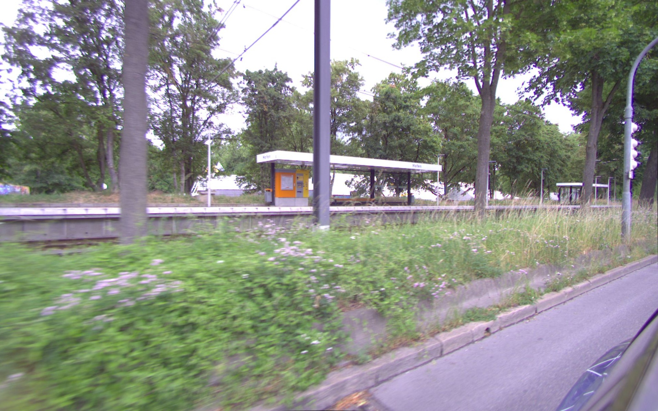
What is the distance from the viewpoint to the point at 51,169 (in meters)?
43.2

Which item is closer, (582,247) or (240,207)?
(582,247)

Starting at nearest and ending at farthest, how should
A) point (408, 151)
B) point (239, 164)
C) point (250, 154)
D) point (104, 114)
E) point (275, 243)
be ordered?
point (275, 243) → point (104, 114) → point (250, 154) → point (408, 151) → point (239, 164)

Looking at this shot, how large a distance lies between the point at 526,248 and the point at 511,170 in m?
37.4

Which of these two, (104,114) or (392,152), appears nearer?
(104,114)

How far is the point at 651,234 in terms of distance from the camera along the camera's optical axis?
1061 centimetres

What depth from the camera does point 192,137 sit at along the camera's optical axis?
75.0ft

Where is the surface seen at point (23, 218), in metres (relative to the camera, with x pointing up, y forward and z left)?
(-0.52, 11.36, 10.05)

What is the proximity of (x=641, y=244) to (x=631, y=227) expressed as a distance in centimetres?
55

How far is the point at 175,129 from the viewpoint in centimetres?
1950

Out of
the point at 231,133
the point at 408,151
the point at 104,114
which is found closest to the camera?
the point at 104,114

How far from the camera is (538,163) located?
42.8m

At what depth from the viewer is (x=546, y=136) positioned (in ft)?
129

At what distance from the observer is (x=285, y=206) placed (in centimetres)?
1691

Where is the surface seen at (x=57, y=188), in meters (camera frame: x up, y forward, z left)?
(1.58, 44.34, 34.76)

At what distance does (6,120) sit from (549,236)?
25629mm

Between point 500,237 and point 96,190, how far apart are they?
16997 mm

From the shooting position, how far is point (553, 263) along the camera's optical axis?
20.3ft

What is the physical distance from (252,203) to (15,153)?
1230cm

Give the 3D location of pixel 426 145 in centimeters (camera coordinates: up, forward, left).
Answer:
(465, 2930, -875)

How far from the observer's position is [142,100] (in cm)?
398

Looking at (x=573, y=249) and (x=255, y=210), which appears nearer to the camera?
(x=573, y=249)

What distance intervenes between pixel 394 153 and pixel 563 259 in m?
26.5
